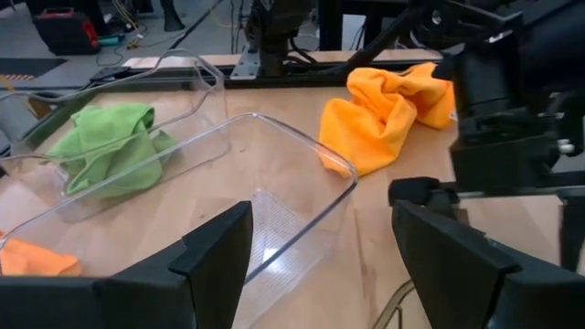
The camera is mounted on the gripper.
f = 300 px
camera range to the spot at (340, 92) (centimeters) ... 55.0
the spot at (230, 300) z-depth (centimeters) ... 8.4
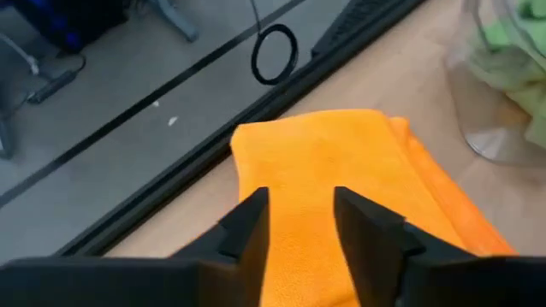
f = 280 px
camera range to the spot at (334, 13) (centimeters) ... 172.3
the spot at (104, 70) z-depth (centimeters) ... 170.2
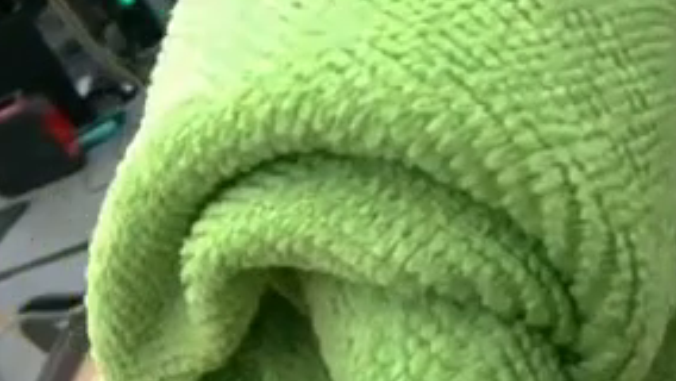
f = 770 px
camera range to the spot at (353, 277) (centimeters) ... 7.5
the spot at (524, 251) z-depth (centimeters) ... 7.3
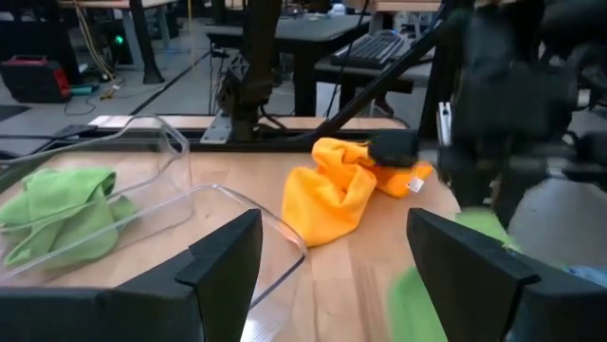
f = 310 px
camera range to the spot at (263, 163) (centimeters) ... 57.4
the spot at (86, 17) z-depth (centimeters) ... 367.4
